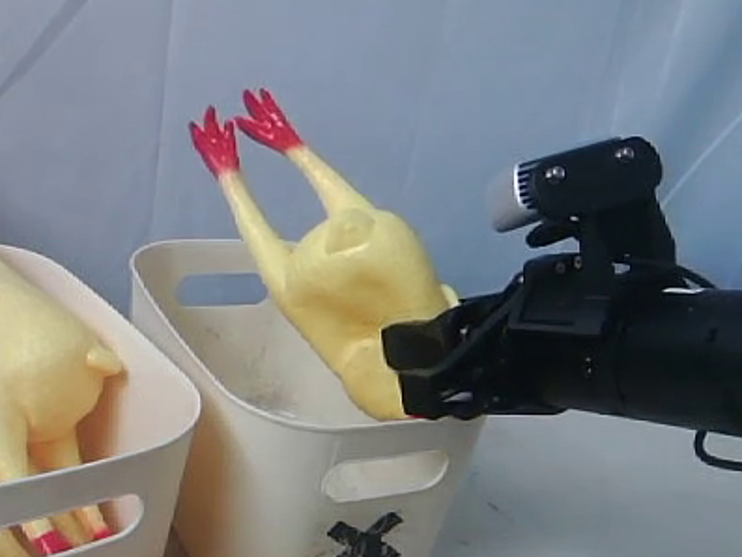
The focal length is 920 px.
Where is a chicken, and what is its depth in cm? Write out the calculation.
Location: (359, 275)
Edges: (269, 292), (376, 208)
Span in the image = sqrt((376 - 269)**2 + (292 - 208)**2) = 136 px
Real span ~ 7.3 cm
Depth = focal length * real span / span in the image = 920 * 7.3 / 136 = 49.4 cm
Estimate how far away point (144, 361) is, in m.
0.504
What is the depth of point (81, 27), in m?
0.678
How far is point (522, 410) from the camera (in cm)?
45.0
